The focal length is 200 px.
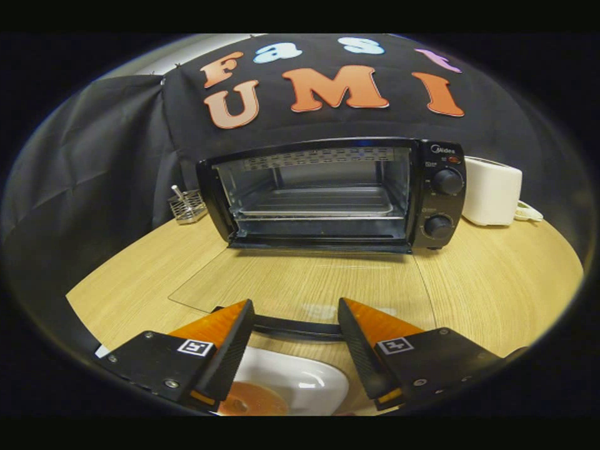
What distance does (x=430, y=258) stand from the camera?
26.5cm

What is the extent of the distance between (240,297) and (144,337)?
0.19 metres

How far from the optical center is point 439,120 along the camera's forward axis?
1.650 feet

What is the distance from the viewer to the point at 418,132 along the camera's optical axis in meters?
0.56

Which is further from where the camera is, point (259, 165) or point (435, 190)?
point (259, 165)

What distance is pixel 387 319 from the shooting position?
0.11 metres

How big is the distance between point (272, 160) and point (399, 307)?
0.27 m

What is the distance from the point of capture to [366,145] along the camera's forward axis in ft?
0.72

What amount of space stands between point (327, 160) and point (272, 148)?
78 millimetres

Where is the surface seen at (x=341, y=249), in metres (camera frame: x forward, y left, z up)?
(0.296, -0.062, -0.041)

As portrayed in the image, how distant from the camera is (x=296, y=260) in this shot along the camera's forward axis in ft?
1.05

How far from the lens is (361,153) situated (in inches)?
9.19

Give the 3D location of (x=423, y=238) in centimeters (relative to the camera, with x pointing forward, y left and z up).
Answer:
(24.8, -17.2, -2.0)

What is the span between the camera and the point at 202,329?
9.4cm

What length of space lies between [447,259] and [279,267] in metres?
0.27

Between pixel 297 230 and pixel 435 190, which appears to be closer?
pixel 435 190

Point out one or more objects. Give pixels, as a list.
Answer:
- black toaster oven (329, 194)
- small wire basket (187, 207)
- light wooden table (491, 281)
- white appliance (492, 190)
- white plate (304, 382)

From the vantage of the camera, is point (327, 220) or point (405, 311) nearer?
point (405, 311)
